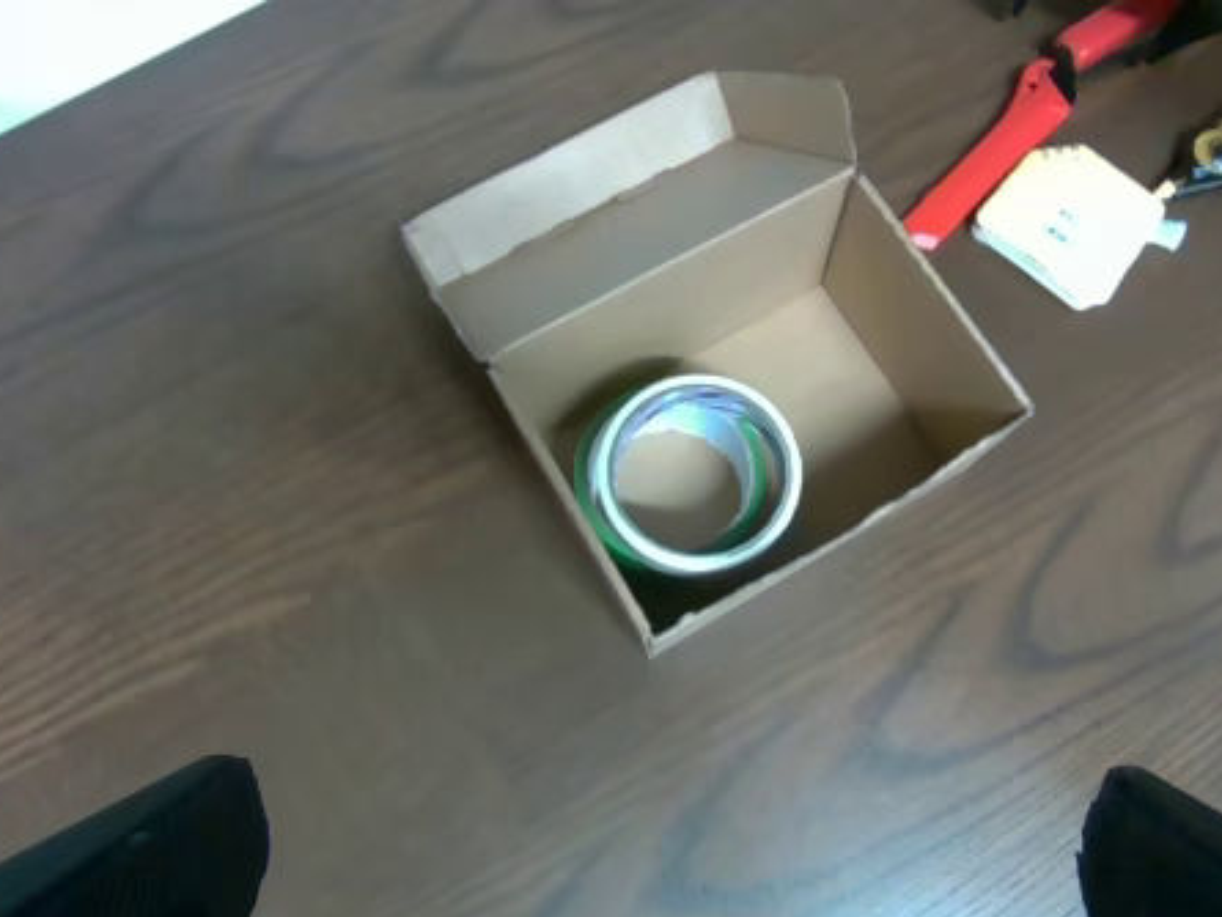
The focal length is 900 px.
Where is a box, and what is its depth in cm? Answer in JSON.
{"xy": [690, 245], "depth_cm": 40.3}
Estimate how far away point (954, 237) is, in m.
0.510
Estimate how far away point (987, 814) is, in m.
0.429
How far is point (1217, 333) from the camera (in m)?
0.493
